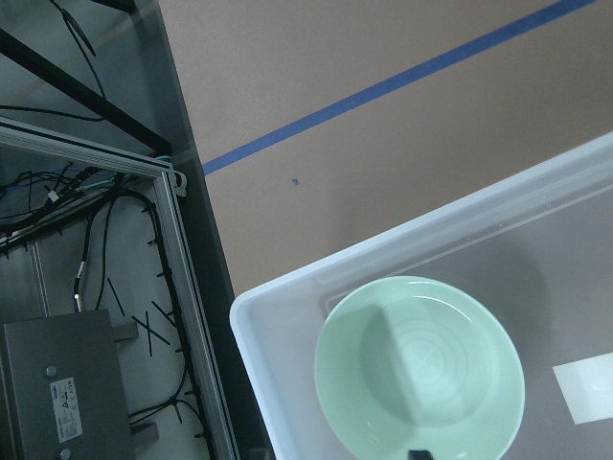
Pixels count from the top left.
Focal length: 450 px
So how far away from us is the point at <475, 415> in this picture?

From the viewpoint of this photo, the point at <475, 415> is 0.272 meters away.

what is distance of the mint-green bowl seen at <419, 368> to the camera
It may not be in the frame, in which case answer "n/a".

The camera is separated from the mint-green bowl seen at <419, 368> by 0.294 meters.

